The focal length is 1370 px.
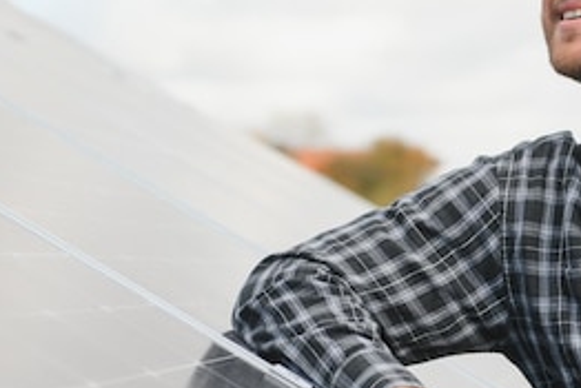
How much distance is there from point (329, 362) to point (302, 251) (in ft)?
1.13

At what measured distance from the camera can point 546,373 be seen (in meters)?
3.09

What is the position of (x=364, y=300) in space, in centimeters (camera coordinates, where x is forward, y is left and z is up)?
(296, -16, -23)

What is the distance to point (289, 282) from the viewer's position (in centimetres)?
289

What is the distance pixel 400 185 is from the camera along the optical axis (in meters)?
36.8

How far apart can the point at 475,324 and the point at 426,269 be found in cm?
20

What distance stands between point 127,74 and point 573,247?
7.63 m

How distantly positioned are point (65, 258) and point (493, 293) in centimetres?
102

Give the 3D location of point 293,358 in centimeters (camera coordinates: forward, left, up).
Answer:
(277, -1, -33)

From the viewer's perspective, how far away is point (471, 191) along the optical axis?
3123 millimetres

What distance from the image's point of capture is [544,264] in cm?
299

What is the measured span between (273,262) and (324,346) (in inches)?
11.8

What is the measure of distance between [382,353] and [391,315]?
0.90 feet

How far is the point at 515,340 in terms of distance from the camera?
318cm

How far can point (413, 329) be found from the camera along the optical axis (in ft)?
9.94

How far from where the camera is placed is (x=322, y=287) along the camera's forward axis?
286cm

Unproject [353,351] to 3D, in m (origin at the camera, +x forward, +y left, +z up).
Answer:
(2.72, -0.13, -0.31)

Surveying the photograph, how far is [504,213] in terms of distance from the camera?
3081 millimetres
